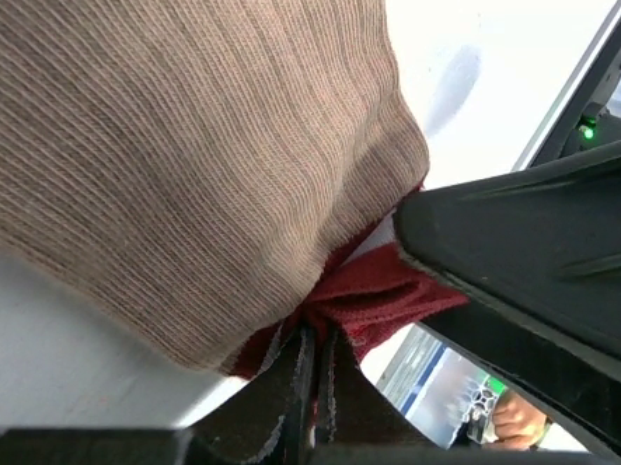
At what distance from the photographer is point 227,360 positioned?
0.121 metres

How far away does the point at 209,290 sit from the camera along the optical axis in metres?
0.103

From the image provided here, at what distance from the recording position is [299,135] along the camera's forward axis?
0.107 metres

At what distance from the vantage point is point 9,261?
0.076 metres

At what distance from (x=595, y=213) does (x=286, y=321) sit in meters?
0.073

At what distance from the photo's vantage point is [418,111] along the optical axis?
0.535 feet

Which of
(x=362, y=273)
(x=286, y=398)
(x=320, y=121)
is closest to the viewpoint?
(x=286, y=398)

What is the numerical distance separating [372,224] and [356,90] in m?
0.039

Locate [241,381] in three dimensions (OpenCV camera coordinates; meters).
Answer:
(-0.018, 0.040, 0.146)

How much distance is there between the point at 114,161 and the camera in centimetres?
7.7

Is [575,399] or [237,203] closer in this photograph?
[237,203]

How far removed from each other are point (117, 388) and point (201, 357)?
17 mm

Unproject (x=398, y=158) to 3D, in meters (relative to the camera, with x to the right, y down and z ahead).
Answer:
(0.023, -0.019, 0.142)

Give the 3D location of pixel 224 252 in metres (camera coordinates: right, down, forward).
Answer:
(-0.015, 0.004, 0.101)

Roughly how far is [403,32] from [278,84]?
52mm

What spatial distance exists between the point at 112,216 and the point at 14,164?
16mm

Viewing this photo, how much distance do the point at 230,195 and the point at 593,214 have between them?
0.075 meters

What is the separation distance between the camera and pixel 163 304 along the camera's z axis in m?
0.097

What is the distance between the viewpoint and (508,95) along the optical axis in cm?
23.1

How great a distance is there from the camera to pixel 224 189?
95 mm

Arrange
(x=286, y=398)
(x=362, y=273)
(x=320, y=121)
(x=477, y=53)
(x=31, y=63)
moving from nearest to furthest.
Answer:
(x=31, y=63)
(x=286, y=398)
(x=320, y=121)
(x=362, y=273)
(x=477, y=53)

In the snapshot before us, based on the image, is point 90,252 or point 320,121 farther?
point 320,121

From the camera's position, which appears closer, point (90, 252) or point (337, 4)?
point (90, 252)
